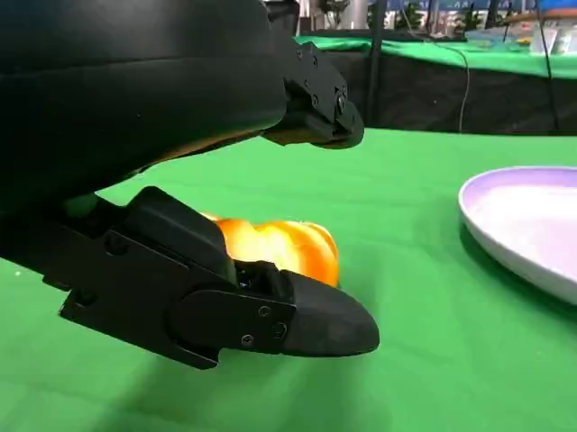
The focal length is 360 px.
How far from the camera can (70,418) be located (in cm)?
14.2

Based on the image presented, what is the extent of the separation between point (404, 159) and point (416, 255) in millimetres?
214

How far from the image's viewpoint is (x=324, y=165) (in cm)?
42.0

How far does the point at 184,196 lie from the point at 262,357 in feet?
0.706

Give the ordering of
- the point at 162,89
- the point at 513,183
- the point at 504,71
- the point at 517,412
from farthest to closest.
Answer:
the point at 504,71, the point at 513,183, the point at 517,412, the point at 162,89

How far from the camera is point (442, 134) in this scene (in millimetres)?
525

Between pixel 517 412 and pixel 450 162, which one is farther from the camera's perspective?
pixel 450 162

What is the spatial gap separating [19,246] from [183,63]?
0.170ft

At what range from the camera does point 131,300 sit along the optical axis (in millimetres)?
83

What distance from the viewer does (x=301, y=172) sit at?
1.308 ft

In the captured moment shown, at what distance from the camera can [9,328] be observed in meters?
0.189

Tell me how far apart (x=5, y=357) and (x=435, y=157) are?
43.3 cm

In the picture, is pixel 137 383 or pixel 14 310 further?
pixel 14 310

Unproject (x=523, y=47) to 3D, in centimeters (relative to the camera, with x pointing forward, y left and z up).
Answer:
(95.1, -62.3, 46.4)

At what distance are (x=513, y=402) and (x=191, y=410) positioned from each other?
13.3cm

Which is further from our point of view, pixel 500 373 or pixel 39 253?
pixel 500 373

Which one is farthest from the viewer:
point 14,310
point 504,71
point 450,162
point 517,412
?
point 504,71

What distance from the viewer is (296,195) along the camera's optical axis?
34.1 centimetres

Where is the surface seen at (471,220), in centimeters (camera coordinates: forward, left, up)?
(22.7, -11.5, -0.2)

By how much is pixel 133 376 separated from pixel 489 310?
7.30 inches

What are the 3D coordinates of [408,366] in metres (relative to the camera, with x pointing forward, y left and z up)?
(0.163, -0.053, -0.069)

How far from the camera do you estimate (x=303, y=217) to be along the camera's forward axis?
0.298m

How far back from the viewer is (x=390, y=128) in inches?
38.52
